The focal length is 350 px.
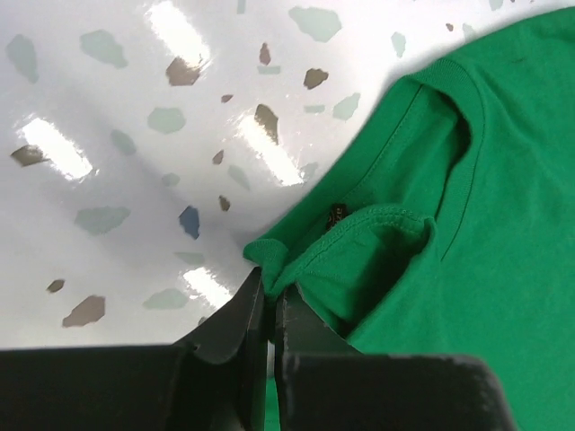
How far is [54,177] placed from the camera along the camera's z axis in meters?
0.140

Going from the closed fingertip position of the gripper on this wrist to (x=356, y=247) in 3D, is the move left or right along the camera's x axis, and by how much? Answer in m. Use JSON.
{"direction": "right", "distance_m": 0.040}

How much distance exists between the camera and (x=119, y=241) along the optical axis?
0.505ft

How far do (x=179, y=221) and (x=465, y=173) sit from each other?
155 mm

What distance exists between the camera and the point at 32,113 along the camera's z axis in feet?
0.432

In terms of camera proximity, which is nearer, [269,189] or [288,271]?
[288,271]

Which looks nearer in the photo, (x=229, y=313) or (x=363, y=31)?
(x=229, y=313)

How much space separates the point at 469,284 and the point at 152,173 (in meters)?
0.197

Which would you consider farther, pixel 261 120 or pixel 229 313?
pixel 261 120

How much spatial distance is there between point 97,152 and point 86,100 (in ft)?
0.067

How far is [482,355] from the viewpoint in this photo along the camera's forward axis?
0.801 feet

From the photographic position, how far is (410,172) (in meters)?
0.184

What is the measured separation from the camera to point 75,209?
0.145m

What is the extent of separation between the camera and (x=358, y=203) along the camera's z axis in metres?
0.181

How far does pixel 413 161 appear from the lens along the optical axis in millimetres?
184

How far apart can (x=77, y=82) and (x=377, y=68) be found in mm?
132

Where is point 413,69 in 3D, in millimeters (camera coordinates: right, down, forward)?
(61, -76, 177)

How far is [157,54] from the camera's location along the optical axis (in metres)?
0.140

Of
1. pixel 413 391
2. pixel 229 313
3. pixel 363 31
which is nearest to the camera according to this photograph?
pixel 413 391

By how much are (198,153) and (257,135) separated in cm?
2.8

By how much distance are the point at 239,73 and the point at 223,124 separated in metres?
0.023

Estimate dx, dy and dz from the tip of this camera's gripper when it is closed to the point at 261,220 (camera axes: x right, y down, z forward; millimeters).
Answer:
(-7, -23, 25)

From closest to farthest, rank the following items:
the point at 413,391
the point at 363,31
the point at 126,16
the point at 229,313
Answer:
the point at 413,391 → the point at 229,313 → the point at 126,16 → the point at 363,31

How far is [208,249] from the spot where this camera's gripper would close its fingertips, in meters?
0.039

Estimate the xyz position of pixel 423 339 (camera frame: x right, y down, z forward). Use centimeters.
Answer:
(7.7, 7.2, 20.7)

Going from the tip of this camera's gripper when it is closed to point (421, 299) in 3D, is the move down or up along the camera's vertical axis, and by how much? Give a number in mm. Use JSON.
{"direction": "down", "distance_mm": 21}

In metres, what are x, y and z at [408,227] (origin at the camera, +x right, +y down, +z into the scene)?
(0.058, 0.005, 0.176)
